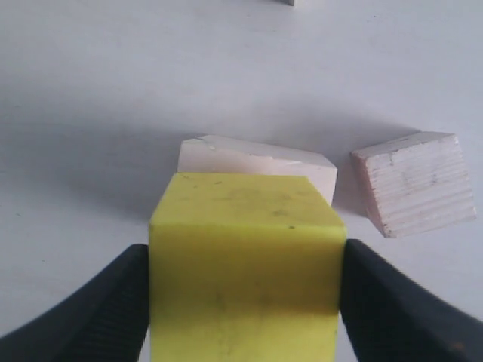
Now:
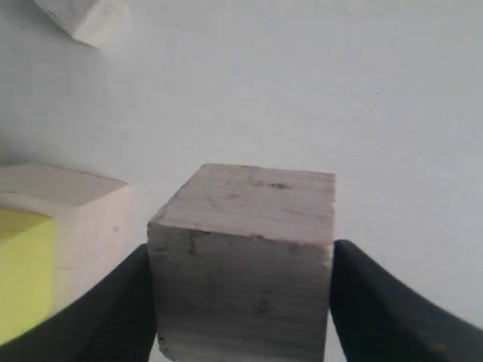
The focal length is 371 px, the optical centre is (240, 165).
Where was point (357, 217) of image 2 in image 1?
out of view
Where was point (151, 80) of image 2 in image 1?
[352, 34]
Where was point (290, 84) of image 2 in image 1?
out of view
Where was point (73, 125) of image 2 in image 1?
[262, 91]
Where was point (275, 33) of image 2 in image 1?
out of view
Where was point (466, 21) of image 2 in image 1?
out of view
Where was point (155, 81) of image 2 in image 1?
[357, 35]
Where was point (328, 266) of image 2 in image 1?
moved
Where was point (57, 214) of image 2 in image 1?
[319, 174]
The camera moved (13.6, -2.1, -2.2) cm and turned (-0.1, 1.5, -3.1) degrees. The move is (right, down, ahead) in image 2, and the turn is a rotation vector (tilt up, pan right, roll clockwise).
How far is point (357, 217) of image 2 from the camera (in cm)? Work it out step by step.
Match in image 1: out of view, so can't triangulate
Depth by eye ≈ 27.1 cm
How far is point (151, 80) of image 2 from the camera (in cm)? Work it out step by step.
Match in image 1: (352, 34)
Lens distortion: small
Corrected for the turn = (352, 34) rotated by (0.1, -1.5, 3.1) degrees = (348, 40)
Disparity in x = 348 − 151 = 197 px
Pixels from centre = 348 − 240 = 108 px
Depth = (focal length × move right − pixels from centre × move ahead) / disparity = (371 × 13.6 − 108 × (-2.2)) / 197 = (5045.6 − (-237.6)) / 197 = 5283.2 / 197 = 26.8 cm
